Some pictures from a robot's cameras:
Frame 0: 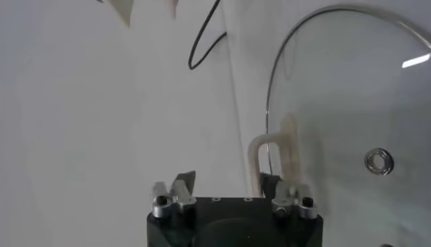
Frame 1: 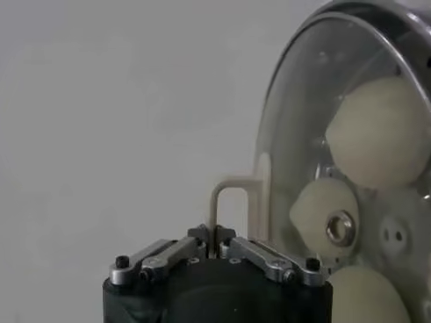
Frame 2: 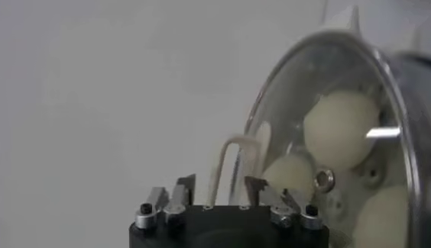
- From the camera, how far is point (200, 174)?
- About 22.8 inches
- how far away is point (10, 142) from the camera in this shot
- About 19.4 inches
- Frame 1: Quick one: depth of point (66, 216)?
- About 20.3 inches
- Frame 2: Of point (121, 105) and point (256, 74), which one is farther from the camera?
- Point (256, 74)
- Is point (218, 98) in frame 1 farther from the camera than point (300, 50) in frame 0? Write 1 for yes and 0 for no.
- 1
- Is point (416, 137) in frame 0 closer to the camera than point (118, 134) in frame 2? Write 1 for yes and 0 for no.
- 1
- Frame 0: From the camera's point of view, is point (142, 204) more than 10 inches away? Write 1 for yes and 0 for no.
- 1
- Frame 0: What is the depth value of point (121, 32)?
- About 22.4 inches
